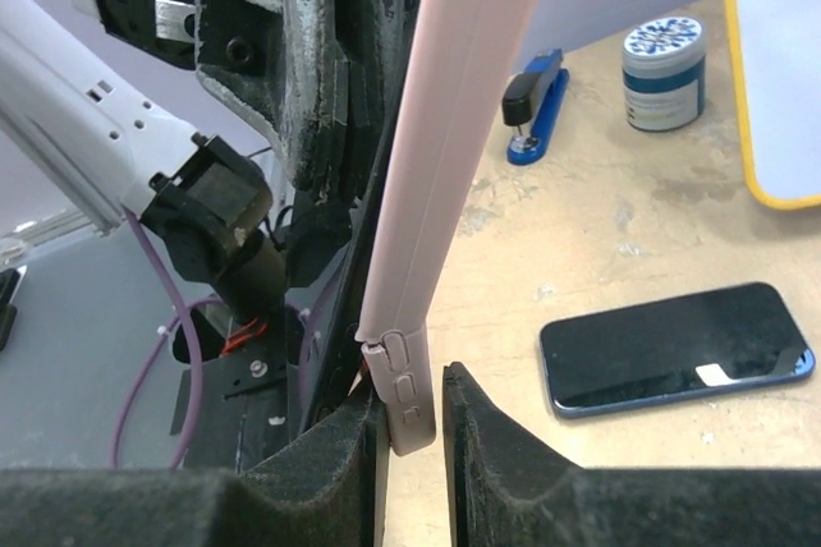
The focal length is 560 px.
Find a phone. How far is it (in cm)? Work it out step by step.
Pixel: (703, 344)
Edge pixels: (545, 372), (797, 327)
Span in the image = sqrt((797 - 545)**2 + (372 - 327)**2) = 256 px
Real span ~ 14.5 cm
Depth = focal length * real span / span in the image = 560 * 14.5 / 256 = 31.7 cm
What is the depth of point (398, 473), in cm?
35.3
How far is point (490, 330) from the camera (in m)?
0.402
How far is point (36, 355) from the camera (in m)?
0.580
